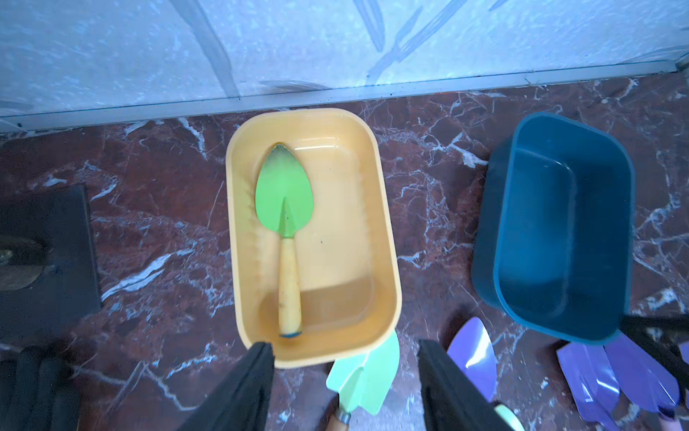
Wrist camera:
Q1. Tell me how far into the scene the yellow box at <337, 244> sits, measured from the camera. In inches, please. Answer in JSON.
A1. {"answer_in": 12.3}

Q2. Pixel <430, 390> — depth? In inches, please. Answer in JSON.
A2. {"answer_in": 3.3}

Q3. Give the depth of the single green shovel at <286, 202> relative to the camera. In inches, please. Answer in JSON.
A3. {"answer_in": 12.1}

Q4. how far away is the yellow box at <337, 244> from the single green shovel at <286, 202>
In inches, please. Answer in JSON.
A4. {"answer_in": 3.2}

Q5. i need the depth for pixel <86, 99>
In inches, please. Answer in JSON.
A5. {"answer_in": 12.4}

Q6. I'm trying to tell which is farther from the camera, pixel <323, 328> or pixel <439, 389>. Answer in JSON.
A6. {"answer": "pixel <323, 328>"}

